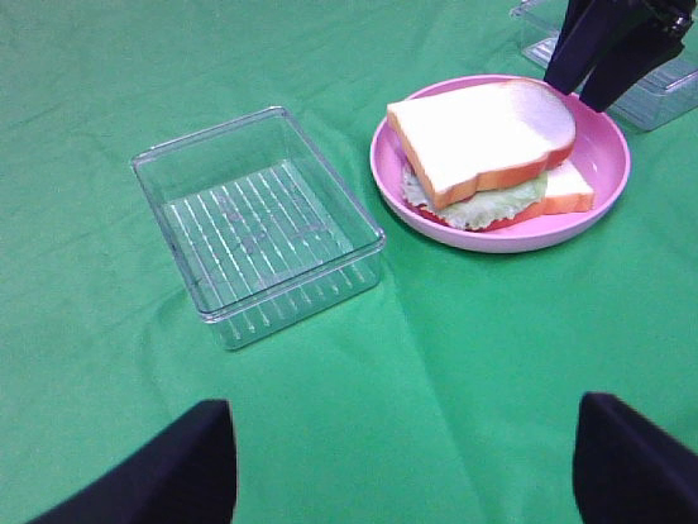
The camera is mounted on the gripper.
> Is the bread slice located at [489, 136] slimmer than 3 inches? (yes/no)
No.
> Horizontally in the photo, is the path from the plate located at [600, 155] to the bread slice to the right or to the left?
Left.
